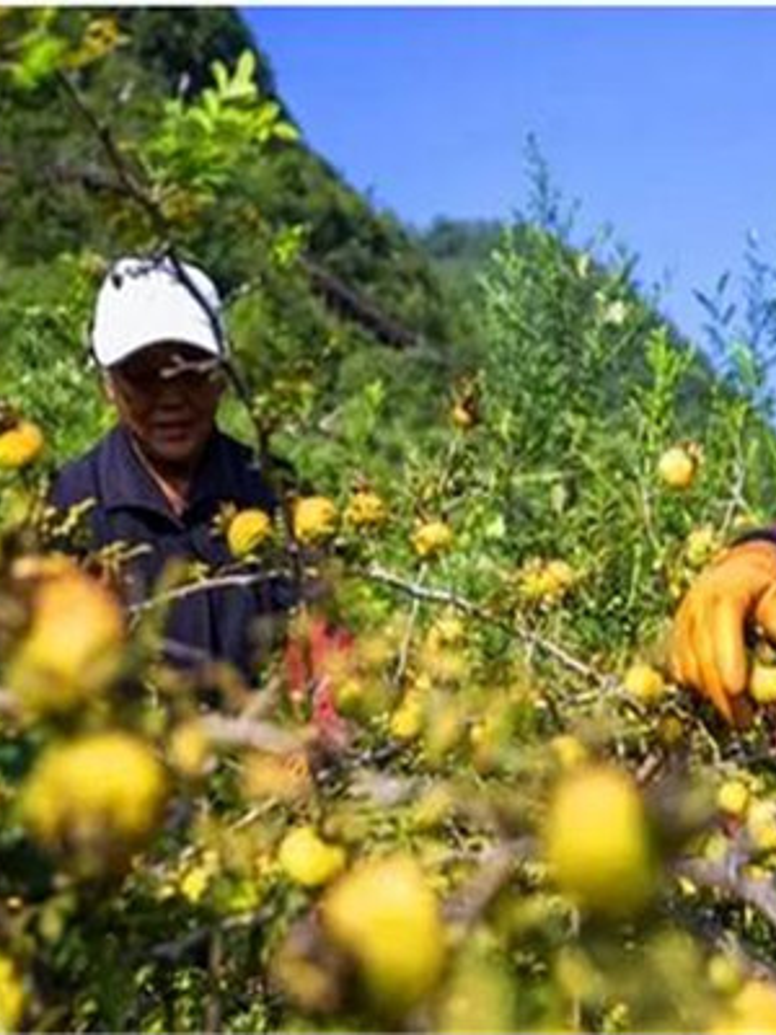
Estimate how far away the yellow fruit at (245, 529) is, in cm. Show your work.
Endpoints: (246, 509), (246, 556)
Real size ≈ 4.6 cm
Apparent size = 556 − 509 = 47 px
Focal length ≈ 1980 px
Distance = focal length × real size ÷ apparent size = 1980 × 4.6 ÷ 47 = 193.8 cm
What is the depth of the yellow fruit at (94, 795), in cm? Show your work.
Endpoints: (19, 803), (167, 803)
Real size ≈ 6.5 cm
Apparent size = 167 − 19 = 148 px
Distance = focal length × real size ÷ apparent size = 1980 × 6.5 ÷ 148 = 87.0 cm
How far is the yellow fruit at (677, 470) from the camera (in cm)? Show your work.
Endpoints: (677, 445), (677, 489)
Real size ≈ 5.6 cm
Apparent size = 489 − 445 = 44 px
Distance = focal length × real size ÷ apparent size = 1980 × 5.6 ÷ 44 = 252.0 cm
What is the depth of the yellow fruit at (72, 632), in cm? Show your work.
Endpoints: (65, 571), (65, 711)
Real size ≈ 6.5 cm
Apparent size = 711 − 571 = 140 px
Distance = focal length × real size ÷ apparent size = 1980 × 6.5 ÷ 140 = 91.9 cm
